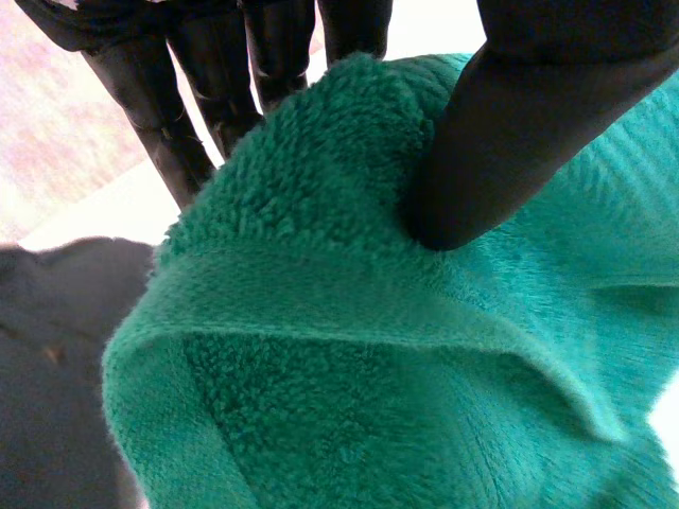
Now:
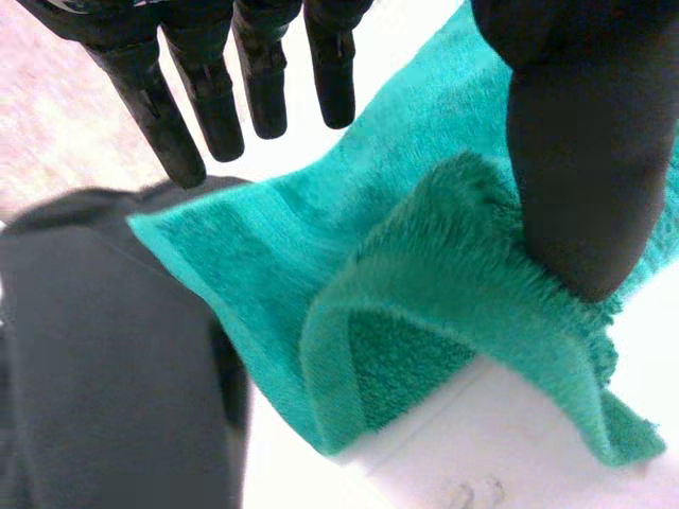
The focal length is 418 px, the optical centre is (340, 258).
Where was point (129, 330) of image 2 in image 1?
[32, 431]
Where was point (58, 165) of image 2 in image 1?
out of view
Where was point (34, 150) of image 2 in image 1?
out of view
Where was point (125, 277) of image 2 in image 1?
[30, 374]
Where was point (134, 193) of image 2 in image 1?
[37, 253]
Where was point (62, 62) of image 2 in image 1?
out of view
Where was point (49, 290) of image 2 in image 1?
out of view
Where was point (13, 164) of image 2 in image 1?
out of view
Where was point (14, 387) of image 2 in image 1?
out of view
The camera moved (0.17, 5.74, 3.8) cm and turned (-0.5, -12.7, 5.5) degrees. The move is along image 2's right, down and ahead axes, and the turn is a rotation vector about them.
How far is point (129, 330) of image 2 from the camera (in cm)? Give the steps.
Same point in image 1: (32, 431)
Lens distortion: small
With the camera's turn undone = (32, 431) rotated by (0.5, 12.7, -5.5) degrees = (172, 428)
Disparity in y = 428 - 330 = 98 px
Pixels from centre = 428 - 258 = 170 px
Depth = (focal length * move down - pixels from centre * move ahead) / disparity = (418 * 5.74 - 170 * 3.8) / 98 = (2399.32 - 646) / 98 = 1753.32 / 98 = 17.9 cm
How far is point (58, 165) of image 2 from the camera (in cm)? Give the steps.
Same point in image 1: out of view, so can't triangulate
Estimated depth ≈ 53.4 cm
